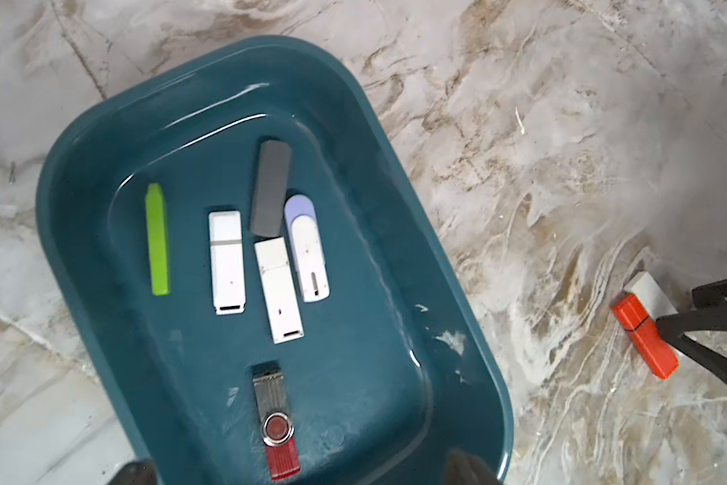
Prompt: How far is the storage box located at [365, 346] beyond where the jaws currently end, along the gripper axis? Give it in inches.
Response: About 6.0 inches

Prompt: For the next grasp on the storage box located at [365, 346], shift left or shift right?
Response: Right

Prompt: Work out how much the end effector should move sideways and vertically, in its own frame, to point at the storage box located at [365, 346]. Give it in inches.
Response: 1.4 inches right; 4.2 inches down

